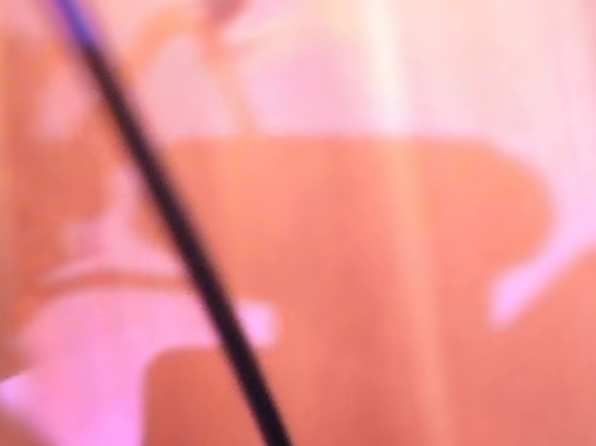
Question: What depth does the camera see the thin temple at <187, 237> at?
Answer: ~22.5 cm

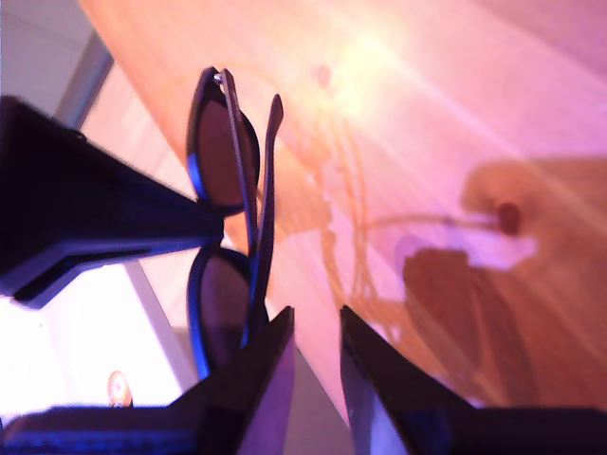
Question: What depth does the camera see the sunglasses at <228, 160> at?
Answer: ~19.2 cm

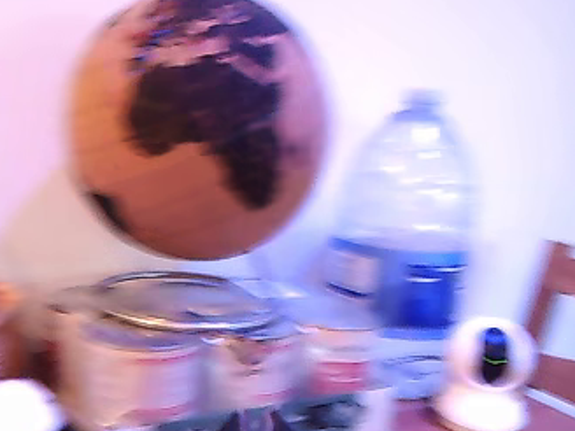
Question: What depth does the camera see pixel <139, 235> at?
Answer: ~69.6 cm

